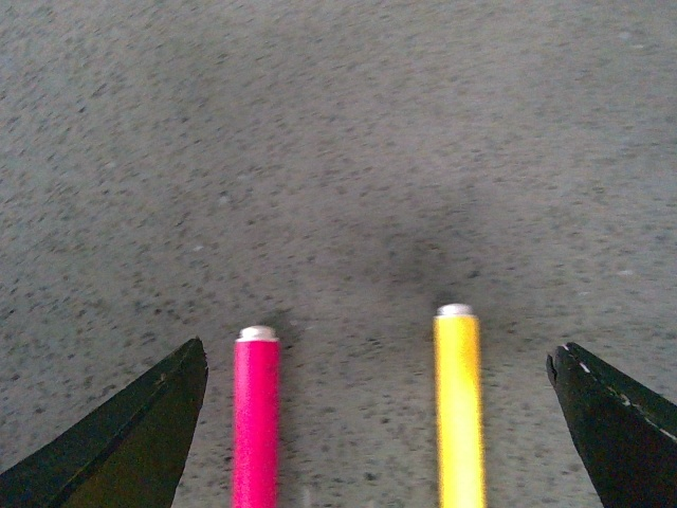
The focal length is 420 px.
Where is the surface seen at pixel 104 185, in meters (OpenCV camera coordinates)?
(-0.101, -0.032, 0.180)

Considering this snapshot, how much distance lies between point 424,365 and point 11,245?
0.175 m

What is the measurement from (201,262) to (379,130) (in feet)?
0.315

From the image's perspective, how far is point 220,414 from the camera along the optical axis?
155 millimetres

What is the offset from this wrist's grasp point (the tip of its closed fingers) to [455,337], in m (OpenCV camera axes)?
(0.034, 0.006, 0.052)

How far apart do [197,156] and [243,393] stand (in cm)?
10.3

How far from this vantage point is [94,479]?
0.062m

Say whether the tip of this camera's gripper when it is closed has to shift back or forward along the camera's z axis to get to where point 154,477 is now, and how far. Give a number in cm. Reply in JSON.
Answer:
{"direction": "back", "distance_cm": 2.3}

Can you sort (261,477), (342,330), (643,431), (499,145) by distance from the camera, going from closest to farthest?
(643,431) < (261,477) < (342,330) < (499,145)

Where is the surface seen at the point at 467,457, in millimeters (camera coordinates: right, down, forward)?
(43, 67, 140)

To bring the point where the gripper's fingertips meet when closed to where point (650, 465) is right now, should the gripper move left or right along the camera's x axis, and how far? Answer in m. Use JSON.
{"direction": "right", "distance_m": 0.045}

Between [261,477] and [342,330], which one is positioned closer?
[261,477]

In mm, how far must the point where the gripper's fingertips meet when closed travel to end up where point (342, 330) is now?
65

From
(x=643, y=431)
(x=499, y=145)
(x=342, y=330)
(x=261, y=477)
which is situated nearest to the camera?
(x=643, y=431)

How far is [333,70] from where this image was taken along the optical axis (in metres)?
0.196

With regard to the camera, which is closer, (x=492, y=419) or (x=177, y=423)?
(x=177, y=423)

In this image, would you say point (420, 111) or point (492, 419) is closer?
point (492, 419)

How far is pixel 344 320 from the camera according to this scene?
0.166 m

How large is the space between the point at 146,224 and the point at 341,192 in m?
0.083

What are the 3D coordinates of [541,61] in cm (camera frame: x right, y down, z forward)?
(9.7, -9.5, 20.0)

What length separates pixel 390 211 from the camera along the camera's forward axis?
17.8 cm

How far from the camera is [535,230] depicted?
178 mm

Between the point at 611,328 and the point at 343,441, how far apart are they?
0.116 metres

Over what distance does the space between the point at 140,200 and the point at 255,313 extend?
0.070 metres

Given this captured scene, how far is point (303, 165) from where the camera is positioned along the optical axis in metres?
0.183

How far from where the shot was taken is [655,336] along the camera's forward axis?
0.547 ft

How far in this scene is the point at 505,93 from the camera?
19.5cm
